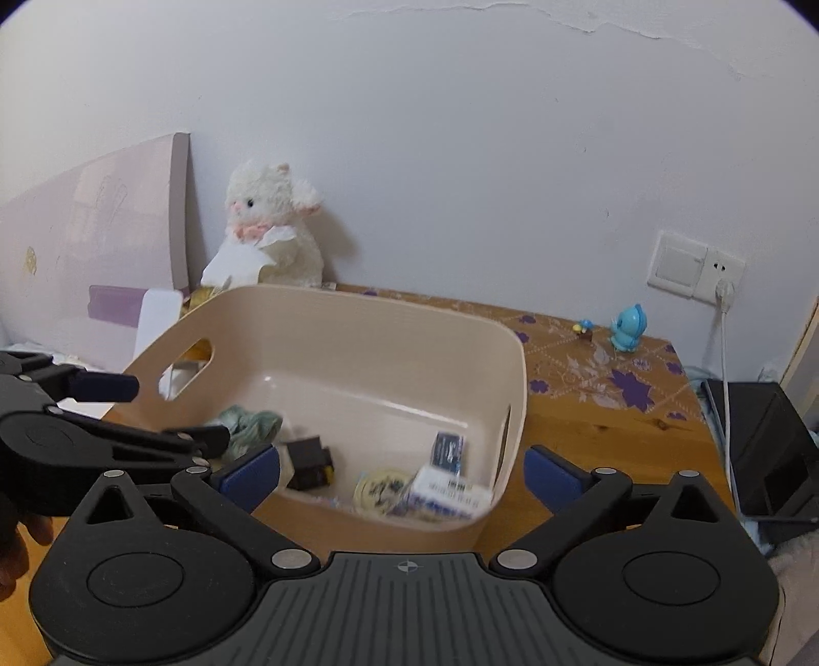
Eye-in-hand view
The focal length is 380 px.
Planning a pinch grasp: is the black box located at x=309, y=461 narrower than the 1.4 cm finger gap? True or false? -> false
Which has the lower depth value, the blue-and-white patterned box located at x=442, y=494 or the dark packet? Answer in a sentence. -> The closer one is the blue-and-white patterned box.
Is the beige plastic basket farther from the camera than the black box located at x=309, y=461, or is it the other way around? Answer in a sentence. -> The beige plastic basket is further.
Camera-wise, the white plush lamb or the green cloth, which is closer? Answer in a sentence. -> It's the green cloth.
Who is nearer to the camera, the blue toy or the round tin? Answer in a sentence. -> That would be the round tin.
